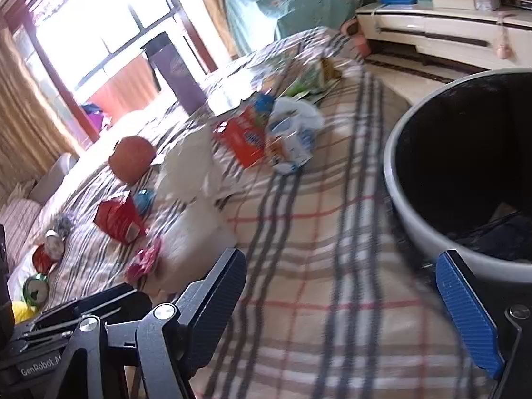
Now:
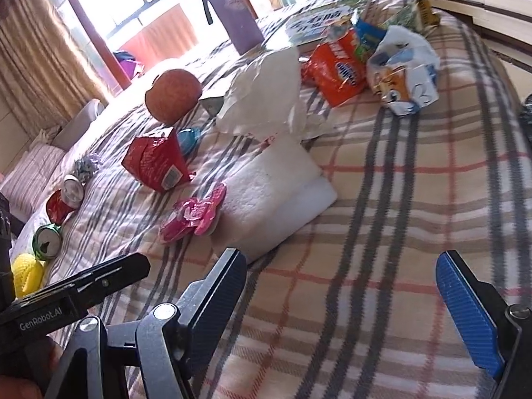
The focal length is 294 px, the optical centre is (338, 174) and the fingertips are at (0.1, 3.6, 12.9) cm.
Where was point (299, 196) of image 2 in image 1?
[207, 244]
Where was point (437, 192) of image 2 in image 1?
[305, 233]
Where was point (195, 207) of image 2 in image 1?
[145, 254]
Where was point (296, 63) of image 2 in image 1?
[207, 140]
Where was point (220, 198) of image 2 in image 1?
[158, 247]
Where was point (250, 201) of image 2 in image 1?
[177, 249]
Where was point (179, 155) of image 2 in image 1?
[136, 215]
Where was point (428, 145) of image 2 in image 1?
[304, 196]
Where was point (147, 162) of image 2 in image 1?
[112, 221]
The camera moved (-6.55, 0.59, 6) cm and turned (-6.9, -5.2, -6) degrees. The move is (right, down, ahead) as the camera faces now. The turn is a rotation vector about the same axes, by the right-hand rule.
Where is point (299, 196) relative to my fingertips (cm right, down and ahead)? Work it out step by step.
Same point in image 1: (207, 244)
Lens distortion: too large to triangulate
Estimated depth ≈ 16.2 cm
Right of the camera = (x - centre x) * depth / focal length = (299 - 338) * 16.2 / 294 = -2.1 cm
Down from the camera = (y - centre y) * depth / focal length = (196 - 174) * 16.2 / 294 = 1.2 cm
From the fingertips = (right, down, depth) - fingertips = (-2.1, 1.2, 16.2) - (0.1, 3.6, 12.9) = (-2.2, -2.4, 3.3) cm
Would the fingertips close on that exact spot? no
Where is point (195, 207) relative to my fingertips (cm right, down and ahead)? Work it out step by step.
Same point in image 1: (145, 254)
Lens distortion: too large to triangulate
Estimated depth ≈ 18.5 cm
Right of the camera ≈ -9.9 cm
Down from the camera ≈ 2.3 cm
From the fingertips = (right, down, depth) - fingertips = (-9.9, 2.3, 18.5) - (0.1, 3.6, 12.9) = (-10.0, -1.3, 5.6) cm
Would the fingertips close on that exact spot? no
